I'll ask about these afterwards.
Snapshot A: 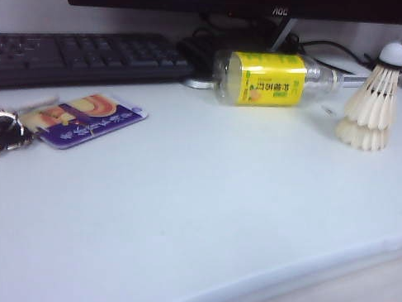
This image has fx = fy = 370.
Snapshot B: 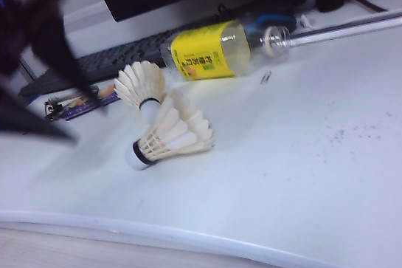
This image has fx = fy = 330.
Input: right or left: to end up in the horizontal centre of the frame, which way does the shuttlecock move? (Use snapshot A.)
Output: left
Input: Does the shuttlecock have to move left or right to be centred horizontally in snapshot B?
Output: right
